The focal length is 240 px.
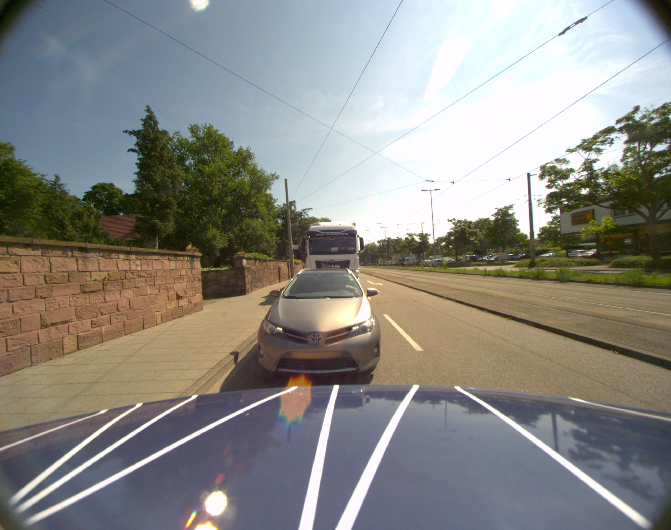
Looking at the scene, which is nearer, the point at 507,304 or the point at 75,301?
the point at 75,301

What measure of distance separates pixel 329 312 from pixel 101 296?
15.4 ft

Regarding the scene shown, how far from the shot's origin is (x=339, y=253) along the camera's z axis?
1064 cm

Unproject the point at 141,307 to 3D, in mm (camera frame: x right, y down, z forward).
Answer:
(-4648, 947, 5601)

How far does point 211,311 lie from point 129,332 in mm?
3363

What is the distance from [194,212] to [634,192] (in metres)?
36.6

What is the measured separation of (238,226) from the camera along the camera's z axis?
3103 cm

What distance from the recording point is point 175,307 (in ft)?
22.2

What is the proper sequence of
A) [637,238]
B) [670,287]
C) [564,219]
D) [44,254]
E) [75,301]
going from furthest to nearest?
[564,219], [637,238], [670,287], [75,301], [44,254]

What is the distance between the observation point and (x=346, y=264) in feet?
34.7

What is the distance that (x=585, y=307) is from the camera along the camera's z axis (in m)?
6.88

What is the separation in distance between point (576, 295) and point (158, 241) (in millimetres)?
20464

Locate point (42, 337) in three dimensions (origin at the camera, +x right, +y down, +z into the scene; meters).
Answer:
(-4.63, 1.09, 3.70)

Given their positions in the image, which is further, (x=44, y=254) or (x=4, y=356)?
(x=44, y=254)

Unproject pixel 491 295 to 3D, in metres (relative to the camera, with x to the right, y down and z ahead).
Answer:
(6.42, 1.17, 9.78)

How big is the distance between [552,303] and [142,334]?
12.0m

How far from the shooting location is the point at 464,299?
942 cm

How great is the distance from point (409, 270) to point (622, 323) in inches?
1251

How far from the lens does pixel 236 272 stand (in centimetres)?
1248

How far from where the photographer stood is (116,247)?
20244 millimetres

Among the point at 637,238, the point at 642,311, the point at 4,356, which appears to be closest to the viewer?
the point at 4,356

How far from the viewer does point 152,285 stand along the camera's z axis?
5999mm

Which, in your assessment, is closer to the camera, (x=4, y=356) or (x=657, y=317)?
(x=4, y=356)
